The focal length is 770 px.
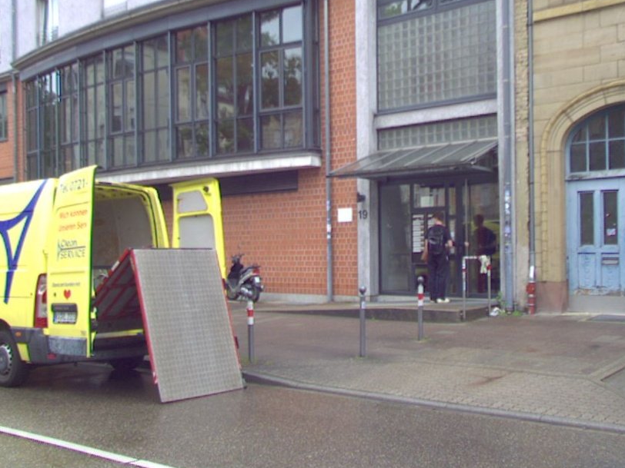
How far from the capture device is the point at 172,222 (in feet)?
32.6

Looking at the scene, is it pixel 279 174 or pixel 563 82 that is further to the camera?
pixel 279 174

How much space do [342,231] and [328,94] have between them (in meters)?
3.03

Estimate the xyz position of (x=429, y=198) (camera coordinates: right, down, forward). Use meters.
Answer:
(2.77, -0.81, 18.20)

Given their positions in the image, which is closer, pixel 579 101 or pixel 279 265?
pixel 579 101

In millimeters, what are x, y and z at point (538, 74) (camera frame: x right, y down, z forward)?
(4190, -2872, 14298)

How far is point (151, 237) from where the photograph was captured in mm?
10314

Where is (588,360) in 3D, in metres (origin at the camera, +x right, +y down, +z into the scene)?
(3.46, 1.55, 9.63)

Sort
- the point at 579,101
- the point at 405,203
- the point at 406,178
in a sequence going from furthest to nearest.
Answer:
1. the point at 405,203
2. the point at 406,178
3. the point at 579,101

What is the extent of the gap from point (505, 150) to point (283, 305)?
614 centimetres

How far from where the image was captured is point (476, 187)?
679 inches

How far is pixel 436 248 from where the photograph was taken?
14624mm

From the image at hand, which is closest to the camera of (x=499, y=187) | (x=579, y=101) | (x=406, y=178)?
(x=579, y=101)

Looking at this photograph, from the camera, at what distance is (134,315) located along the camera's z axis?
9.50 m

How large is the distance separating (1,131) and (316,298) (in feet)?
51.2

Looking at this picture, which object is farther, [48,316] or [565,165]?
[565,165]

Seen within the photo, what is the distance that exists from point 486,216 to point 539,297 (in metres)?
3.35

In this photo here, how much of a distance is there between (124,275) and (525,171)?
8584 mm

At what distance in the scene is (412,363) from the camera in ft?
32.3

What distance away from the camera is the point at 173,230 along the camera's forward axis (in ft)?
32.9

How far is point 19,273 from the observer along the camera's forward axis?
890 cm

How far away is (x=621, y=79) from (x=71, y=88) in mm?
15627

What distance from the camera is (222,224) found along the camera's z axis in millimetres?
9646
